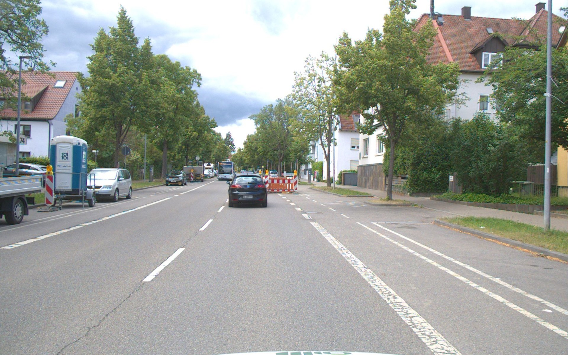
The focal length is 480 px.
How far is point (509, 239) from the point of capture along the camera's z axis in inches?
429

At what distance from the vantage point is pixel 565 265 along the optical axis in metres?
8.18

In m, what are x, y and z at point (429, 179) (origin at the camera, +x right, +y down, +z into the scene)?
(9.06, 0.27, 30.69)

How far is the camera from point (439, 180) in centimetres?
3099

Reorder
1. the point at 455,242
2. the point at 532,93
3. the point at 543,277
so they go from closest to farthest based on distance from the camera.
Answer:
the point at 543,277 → the point at 455,242 → the point at 532,93

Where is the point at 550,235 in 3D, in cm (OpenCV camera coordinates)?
(602, 134, 1098)

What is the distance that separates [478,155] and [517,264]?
51.0 feet

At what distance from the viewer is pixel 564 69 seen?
15906 millimetres

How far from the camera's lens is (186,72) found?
57.3 meters

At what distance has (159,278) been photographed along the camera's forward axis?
6918mm

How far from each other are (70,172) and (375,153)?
86.7ft

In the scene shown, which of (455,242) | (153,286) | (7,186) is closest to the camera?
(153,286)

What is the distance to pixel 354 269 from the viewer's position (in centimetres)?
771

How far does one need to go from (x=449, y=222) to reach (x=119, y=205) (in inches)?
575

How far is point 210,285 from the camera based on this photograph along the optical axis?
670cm

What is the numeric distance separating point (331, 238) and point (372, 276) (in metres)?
4.20

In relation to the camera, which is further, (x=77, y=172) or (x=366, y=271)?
(x=77, y=172)

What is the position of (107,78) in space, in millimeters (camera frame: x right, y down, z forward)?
(-12072, -6082, 31856)

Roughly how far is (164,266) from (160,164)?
64306 millimetres

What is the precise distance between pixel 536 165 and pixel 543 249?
802 inches

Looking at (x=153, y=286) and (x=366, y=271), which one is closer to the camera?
(x=153, y=286)

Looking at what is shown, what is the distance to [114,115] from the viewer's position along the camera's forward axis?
115ft
